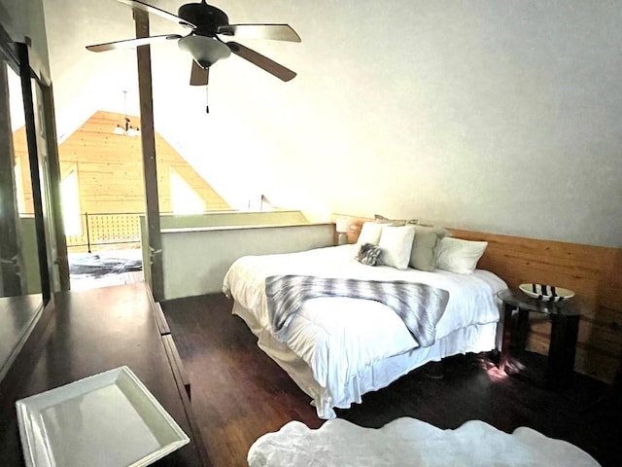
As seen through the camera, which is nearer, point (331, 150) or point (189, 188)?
point (331, 150)

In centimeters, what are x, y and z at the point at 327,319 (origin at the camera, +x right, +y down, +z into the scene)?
(9, 50, 198)

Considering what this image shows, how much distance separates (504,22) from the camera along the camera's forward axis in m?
1.81

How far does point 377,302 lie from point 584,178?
5.19 feet

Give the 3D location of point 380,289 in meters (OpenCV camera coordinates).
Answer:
(0.50, 0.40, 2.45)

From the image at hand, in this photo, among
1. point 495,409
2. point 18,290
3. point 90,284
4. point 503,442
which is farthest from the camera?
point 90,284

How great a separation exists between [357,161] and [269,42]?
1523 millimetres

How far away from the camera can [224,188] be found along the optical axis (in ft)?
26.5

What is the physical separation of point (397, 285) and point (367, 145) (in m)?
1.64

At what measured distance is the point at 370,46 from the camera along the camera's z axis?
8.29 feet

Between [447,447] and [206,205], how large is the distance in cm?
787

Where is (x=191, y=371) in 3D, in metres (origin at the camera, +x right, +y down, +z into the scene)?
(-0.87, 1.00, 2.47)

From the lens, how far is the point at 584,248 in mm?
2508

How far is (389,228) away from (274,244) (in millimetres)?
1928

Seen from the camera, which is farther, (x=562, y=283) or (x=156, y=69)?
(x=156, y=69)

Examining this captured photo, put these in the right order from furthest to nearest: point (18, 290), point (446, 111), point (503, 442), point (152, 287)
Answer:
point (152, 287) > point (446, 111) > point (503, 442) > point (18, 290)

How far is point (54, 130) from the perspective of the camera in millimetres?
2500

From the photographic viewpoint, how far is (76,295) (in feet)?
5.29

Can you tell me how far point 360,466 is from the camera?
5.18 ft

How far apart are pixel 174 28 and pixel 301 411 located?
3849mm

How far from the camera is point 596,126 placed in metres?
1.96

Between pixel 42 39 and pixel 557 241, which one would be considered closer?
pixel 42 39

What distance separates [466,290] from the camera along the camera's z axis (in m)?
2.61
